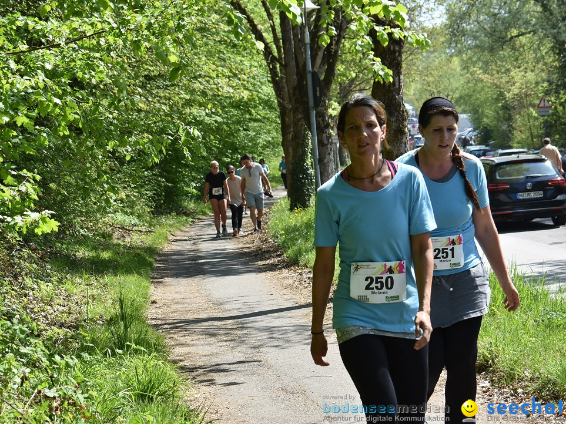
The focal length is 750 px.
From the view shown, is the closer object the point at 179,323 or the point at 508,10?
the point at 179,323

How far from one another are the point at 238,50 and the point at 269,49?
514 centimetres

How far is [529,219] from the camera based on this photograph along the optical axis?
16425mm

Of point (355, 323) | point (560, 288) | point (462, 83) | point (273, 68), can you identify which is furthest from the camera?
point (462, 83)

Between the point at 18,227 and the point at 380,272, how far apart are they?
9.29 feet

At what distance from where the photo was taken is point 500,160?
54.6 feet

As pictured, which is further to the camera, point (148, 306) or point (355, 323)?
point (148, 306)

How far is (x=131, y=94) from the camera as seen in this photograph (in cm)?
1372

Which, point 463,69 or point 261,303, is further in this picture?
point 463,69

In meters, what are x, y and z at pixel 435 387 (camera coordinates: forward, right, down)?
(5.73, 1.17, 1.34)

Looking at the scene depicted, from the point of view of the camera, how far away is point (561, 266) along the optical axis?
11.1 metres

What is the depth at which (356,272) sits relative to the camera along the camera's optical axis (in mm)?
3353

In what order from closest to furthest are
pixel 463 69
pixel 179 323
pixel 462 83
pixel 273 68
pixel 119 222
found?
pixel 179 323, pixel 119 222, pixel 273 68, pixel 463 69, pixel 462 83

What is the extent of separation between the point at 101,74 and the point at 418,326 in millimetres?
5179

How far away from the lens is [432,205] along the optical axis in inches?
162

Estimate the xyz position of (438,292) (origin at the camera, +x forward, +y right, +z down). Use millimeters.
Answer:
(4026, 832, 433)

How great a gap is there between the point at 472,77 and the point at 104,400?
56.3 meters

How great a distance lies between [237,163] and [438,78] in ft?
163

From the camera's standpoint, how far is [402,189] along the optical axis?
3408mm

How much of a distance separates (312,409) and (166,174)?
65.3 ft

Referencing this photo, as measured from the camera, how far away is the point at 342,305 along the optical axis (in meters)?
3.40

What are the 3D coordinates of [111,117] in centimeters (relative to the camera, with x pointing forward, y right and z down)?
(760, -173, -96)

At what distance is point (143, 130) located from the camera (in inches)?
277
